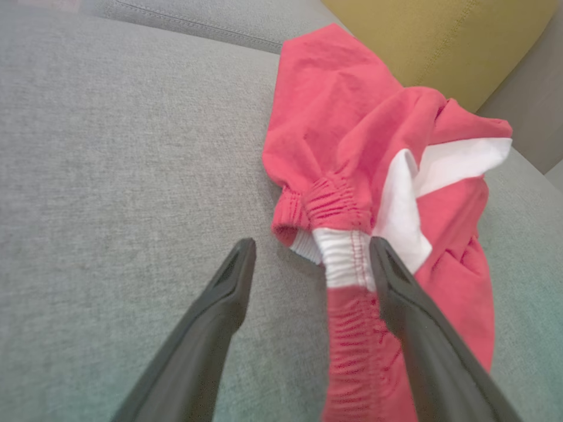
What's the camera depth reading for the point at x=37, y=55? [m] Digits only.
0.187
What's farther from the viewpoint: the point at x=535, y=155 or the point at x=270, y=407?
point at x=535, y=155
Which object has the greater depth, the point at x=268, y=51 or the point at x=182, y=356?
point at x=268, y=51
